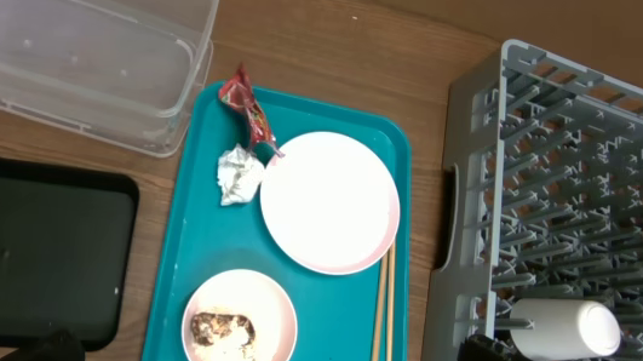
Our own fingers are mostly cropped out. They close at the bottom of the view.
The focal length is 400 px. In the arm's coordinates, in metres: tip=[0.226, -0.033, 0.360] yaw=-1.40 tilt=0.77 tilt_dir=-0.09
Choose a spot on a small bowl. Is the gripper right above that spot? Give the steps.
Small bowl: at (240, 292)
Going straight down, the gripper lands at: (191, 331)
Gap right in the image ≈ 0.052 m
Gap up in the image ≈ 0.043 m
Image right, in the arm's axes = (cos(yaw), sin(yaw)) = (cos(-1.40), sin(-1.40)) = (0.170, -0.985)
Image up, in the arm's axes = (-sin(yaw), cos(yaw)) = (0.985, 0.170)
Move = gap right × image right + gap up × image up = 0.052 × (0.170, -0.985) + 0.043 × (0.985, 0.170) = (0.051, -0.044) m
New position = tip + move = (0.226, -0.033) + (0.051, -0.044) = (0.277, -0.077) m
Distance to move = √(0.051² + (-0.044)²) = 0.067 m
Lined up (within 0.02 m)? 0.067 ≥ 0.02, so no
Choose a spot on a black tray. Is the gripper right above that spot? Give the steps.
Black tray: at (9, 229)
Going straight down, the gripper lands at: (191, 331)
Gap right in the image ≈ -0.200 m
Gap up in the image ≈ 0.104 m
Image right, in the arm's axes = (cos(yaw), sin(yaw)) = (cos(-1.40), sin(-1.40)) = (0.170, -0.985)
Image up, in the arm's axes = (-sin(yaw), cos(yaw)) = (0.985, 0.170)
Move = gap right × image right + gap up × image up = -0.200 × (0.170, -0.985) + 0.104 × (0.985, 0.170) = (0.068, 0.215) m
New position = tip + move = (0.226, -0.033) + (0.068, 0.215) = (0.294, 0.182) m
Distance to move = √(0.068² + 0.215²) = 0.225 m
Lined up (within 0.02 m)? 0.225 ≥ 0.02, so no
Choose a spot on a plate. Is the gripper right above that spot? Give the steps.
Plate: at (328, 192)
Going straight down, the gripper lands at: (191, 331)
Gap right in the image ≈ 0.167 m
Gap up in the image ≈ 0.175 m
Image right, in the arm's axes = (cos(yaw), sin(yaw)) = (cos(-1.40), sin(-1.40)) = (0.170, -0.985)
Image up, in the arm's axes = (-sin(yaw), cos(yaw)) = (0.985, 0.170)
Move = gap right × image right + gap up × image up = 0.167 × (0.170, -0.985) + 0.175 × (0.985, 0.170) = (0.201, -0.135) m
New position = tip + move = (0.226, -0.033) + (0.201, -0.135) = (0.427, -0.168) m
Distance to move = √(0.201² + (-0.135)²) = 0.242 m
Lined up (within 0.02 m)? 0.242 ≥ 0.02, so no
